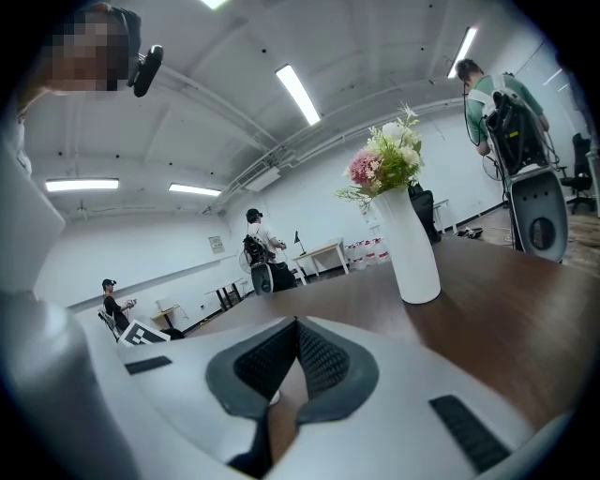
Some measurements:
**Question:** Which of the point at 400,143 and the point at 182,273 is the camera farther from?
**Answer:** The point at 182,273.

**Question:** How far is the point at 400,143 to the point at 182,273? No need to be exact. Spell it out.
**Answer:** Four hundred two centimetres.

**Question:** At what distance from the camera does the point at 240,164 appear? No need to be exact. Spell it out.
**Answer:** Three hundred one centimetres.

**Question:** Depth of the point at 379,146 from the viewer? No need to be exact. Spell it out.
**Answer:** Nineteen centimetres.

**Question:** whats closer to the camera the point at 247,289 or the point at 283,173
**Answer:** The point at 283,173.

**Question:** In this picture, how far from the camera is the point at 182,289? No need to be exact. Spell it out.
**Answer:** Two hundred sixty-five centimetres.

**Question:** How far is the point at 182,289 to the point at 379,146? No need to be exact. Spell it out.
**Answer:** Three hundred ninety-five centimetres.

